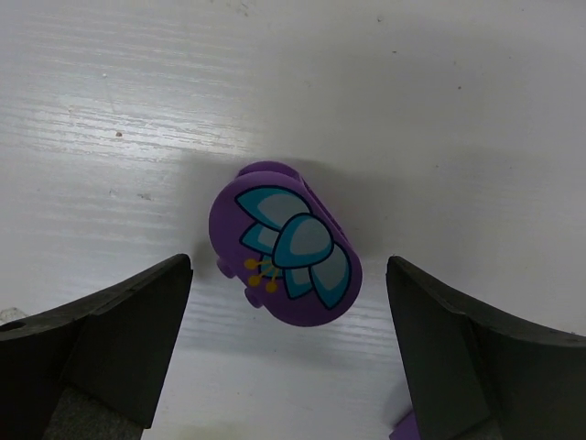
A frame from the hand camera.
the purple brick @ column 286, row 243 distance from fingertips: 0.027 m
